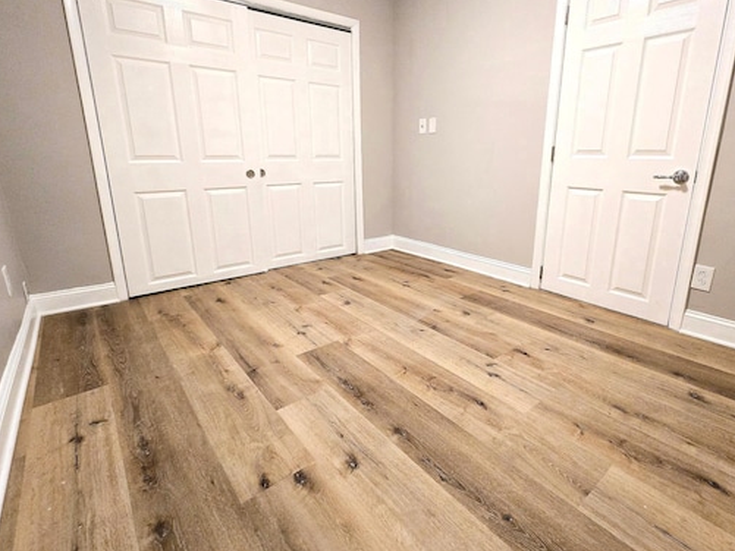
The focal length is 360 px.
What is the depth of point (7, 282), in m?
1.774
